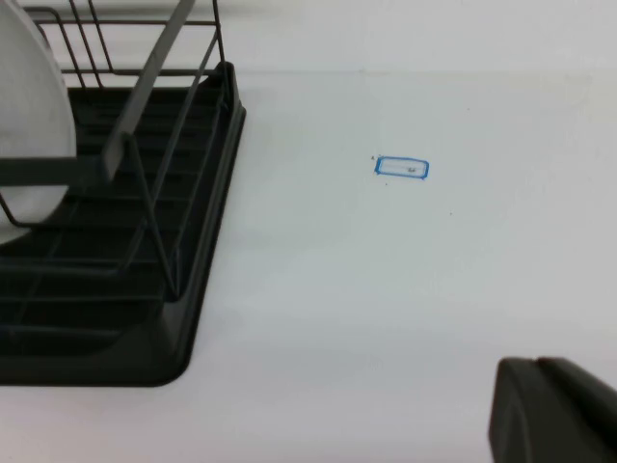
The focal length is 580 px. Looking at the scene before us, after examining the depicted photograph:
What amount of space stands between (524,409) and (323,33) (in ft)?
1.584

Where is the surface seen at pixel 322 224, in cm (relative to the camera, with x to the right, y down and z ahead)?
(1.5, -0.9, 38.9)

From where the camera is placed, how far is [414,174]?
0.427 metres

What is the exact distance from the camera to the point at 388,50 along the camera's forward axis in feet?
1.756

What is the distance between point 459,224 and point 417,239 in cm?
3.3

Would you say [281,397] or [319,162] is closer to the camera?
[281,397]

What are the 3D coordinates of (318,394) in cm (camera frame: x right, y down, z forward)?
(0.9, 8.0, 29.7)

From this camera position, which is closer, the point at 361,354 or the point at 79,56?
the point at 361,354

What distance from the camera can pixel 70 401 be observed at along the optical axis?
0.294 metres

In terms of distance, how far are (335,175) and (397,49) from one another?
0.579 ft

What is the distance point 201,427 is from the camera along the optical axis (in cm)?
28.5

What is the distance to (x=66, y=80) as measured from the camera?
0.498 m

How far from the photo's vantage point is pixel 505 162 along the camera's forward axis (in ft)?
1.428

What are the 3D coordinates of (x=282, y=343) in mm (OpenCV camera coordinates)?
(-10, 58, 319)

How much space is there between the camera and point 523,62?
53.4 centimetres

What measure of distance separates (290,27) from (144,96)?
297mm

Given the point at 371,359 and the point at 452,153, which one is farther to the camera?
the point at 452,153

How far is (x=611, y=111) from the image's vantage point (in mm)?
482

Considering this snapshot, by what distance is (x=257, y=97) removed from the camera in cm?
50.6

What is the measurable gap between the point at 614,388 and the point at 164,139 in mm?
338

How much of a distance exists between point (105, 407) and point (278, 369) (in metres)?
0.088
